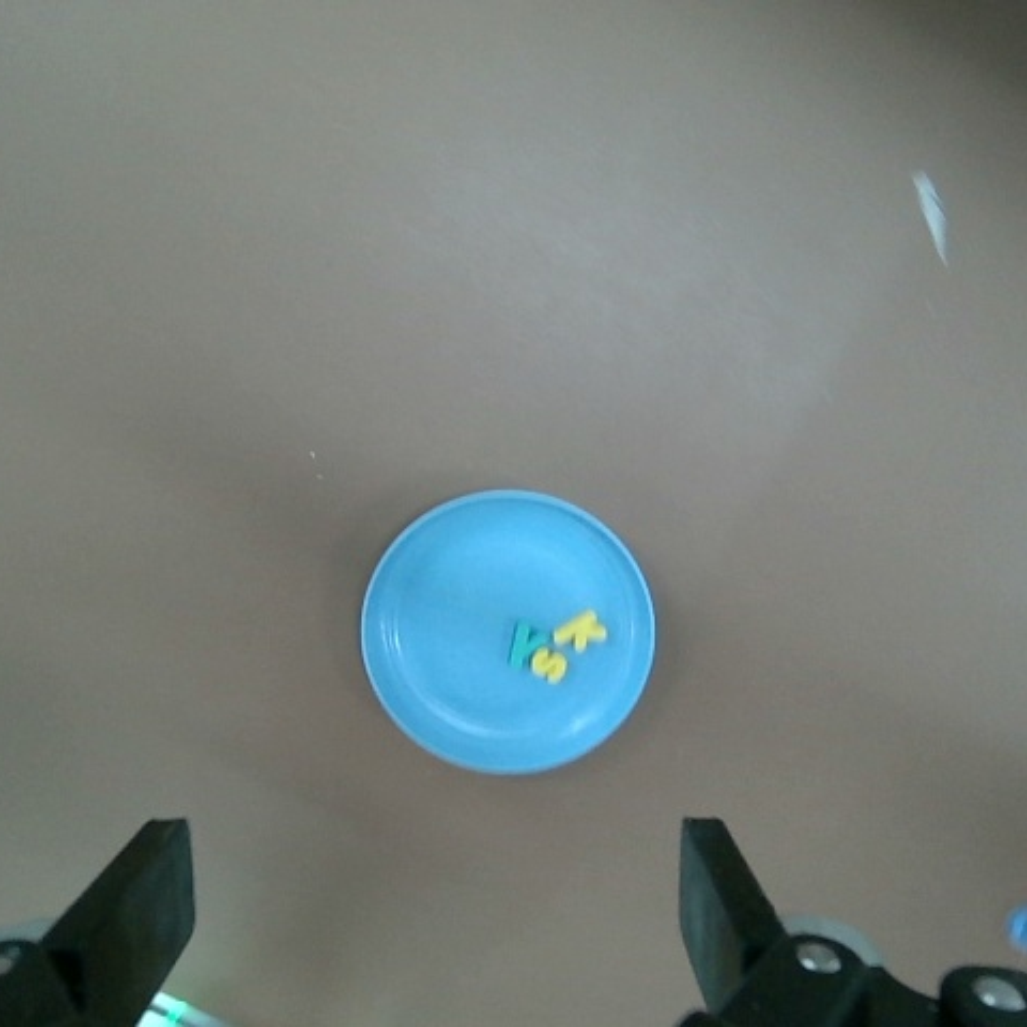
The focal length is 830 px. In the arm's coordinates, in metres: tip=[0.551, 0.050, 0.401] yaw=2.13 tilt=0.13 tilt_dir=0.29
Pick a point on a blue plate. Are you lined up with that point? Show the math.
Blue plate: pixel (510, 610)
Spot straight below the gripper: (495, 489)
Gap right in the image ~ 0.008 m
Gap up in the image ~ -0.090 m
Image right, in the arm's axes = (cos(yaw), sin(yaw)) = (cos(2.13), sin(2.13)) = (-0.531, 0.848)
Image up, in the arm's axes = (-sin(yaw), cos(yaw)) = (-0.848, -0.531)
Move = gap right * image right + gap up * image up = 0.008 * (-0.531, 0.848) + (-0.090) * (-0.848, -0.531) = (0.072, 0.055) m
New position = tip + move = (0.551, 0.050) + (0.072, 0.055) = (0.623, 0.105) m
Distance to move = sqrt(0.072**2 + 0.055**2) = 0.091 m
Lined up (within 0.02 m)? 0.091 >= 0.02, so no
